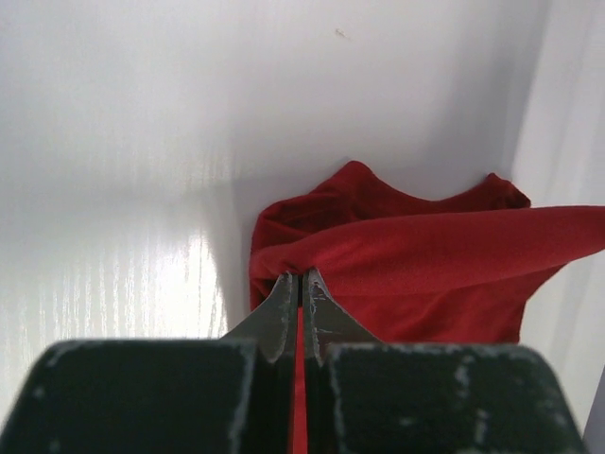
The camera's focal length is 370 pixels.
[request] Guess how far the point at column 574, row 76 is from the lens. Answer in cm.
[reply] 32.2
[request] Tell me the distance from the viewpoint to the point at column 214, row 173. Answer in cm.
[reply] 16.8
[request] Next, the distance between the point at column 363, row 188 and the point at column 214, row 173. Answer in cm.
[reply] 9.3
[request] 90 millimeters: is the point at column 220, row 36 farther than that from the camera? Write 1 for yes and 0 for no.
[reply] 1
